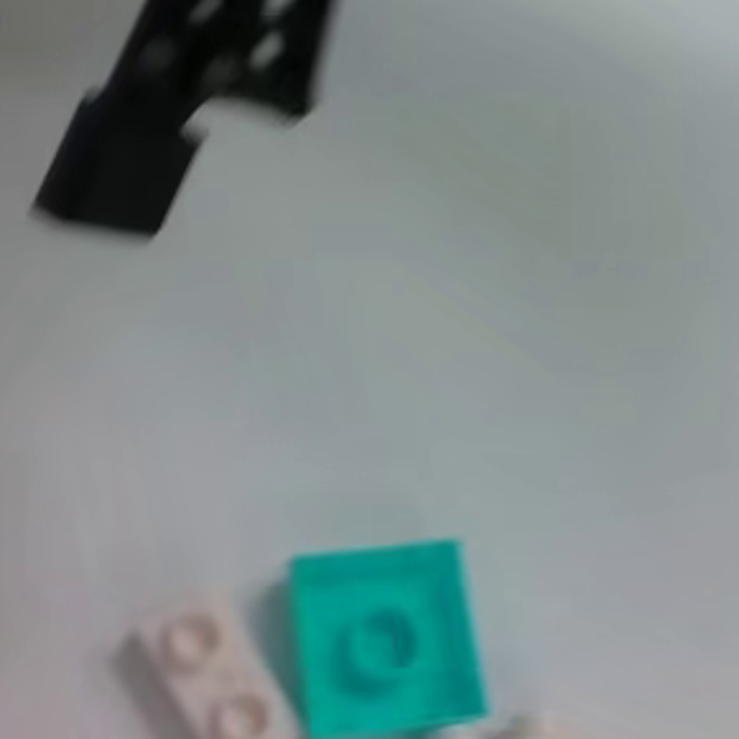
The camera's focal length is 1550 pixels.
How wide do my fingers need to spread to hold the teal block near column 380, row 640, in meters? Return JSON. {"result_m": 0.034}
Along the viewing direction, how far away is the teal block near column 380, row 640, in meters? Return JSON. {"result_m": 0.276}
